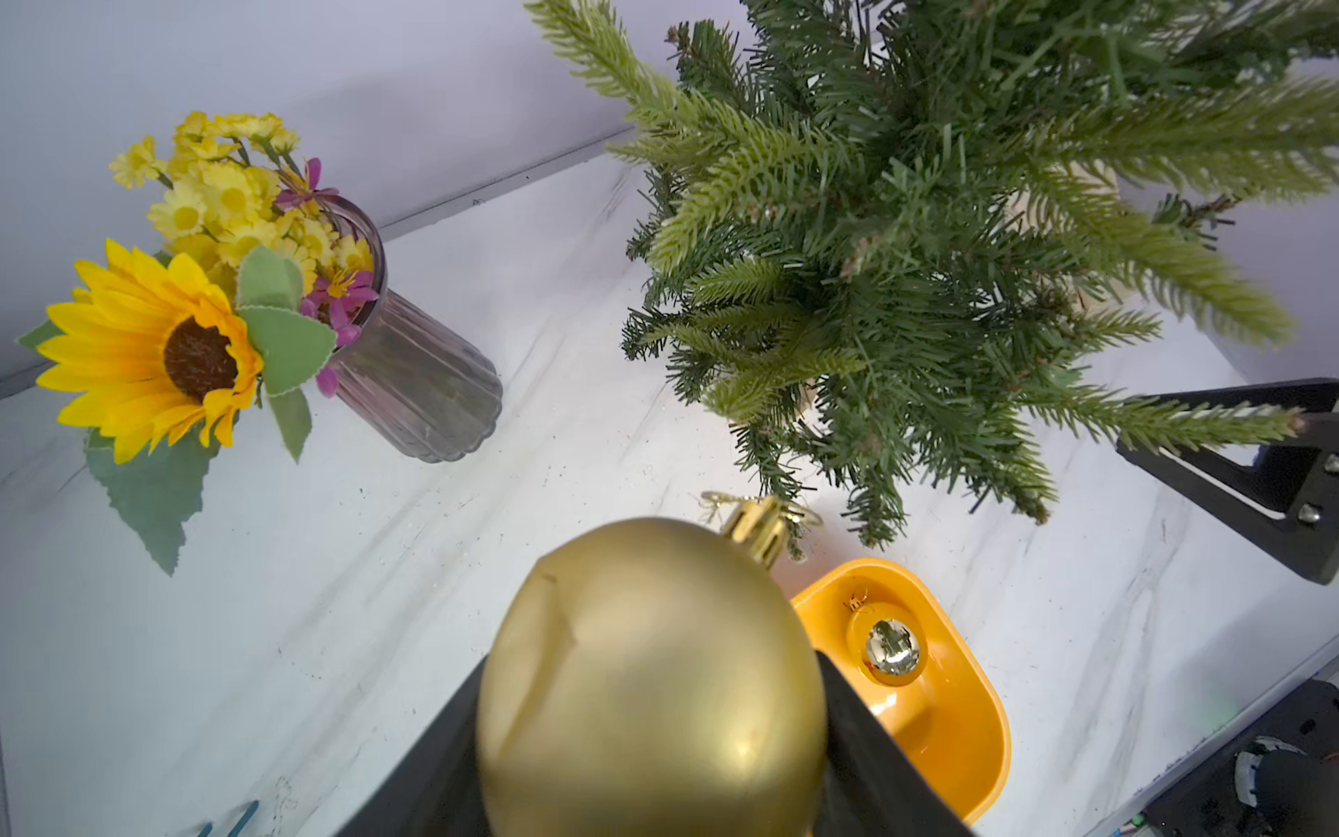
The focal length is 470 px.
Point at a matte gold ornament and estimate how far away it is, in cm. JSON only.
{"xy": [653, 713], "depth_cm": 6.2}
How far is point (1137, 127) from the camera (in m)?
0.13
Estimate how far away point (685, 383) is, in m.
0.23
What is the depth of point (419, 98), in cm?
41.8
